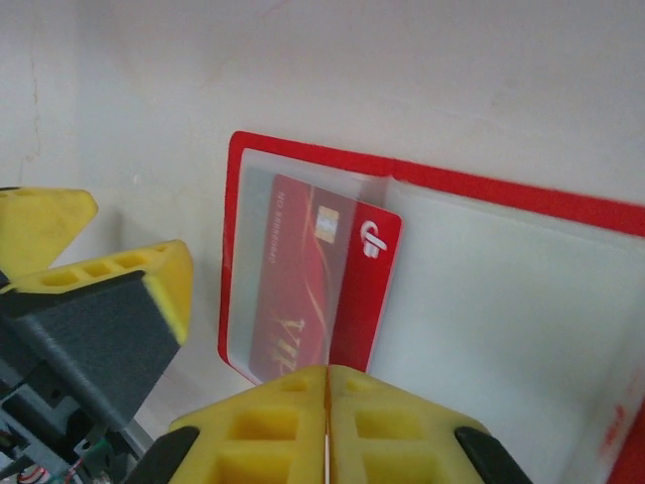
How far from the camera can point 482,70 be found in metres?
0.10

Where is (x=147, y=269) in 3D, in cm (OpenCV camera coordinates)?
(-6.0, 1.0, 13.7)

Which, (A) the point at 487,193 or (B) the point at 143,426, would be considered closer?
(A) the point at 487,193

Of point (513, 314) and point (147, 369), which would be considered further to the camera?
point (147, 369)

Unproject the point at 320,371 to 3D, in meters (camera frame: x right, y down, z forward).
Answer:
(0.000, 0.028, 0.086)

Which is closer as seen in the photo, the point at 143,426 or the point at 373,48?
the point at 373,48

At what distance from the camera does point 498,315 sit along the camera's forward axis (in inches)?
4.32

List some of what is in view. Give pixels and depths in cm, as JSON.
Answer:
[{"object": "card holder", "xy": [484, 187], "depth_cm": 10.7}]

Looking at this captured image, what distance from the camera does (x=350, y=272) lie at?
0.437 feet

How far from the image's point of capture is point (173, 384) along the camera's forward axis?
0.748ft

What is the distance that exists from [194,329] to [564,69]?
19.0 cm

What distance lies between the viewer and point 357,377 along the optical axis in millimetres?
83

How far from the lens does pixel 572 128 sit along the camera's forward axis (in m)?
0.09

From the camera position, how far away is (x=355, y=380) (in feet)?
0.27

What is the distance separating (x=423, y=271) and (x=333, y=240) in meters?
0.03

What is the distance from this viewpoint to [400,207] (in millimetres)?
125

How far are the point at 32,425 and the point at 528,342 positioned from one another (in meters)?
0.15

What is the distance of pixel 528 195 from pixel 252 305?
4.51 inches
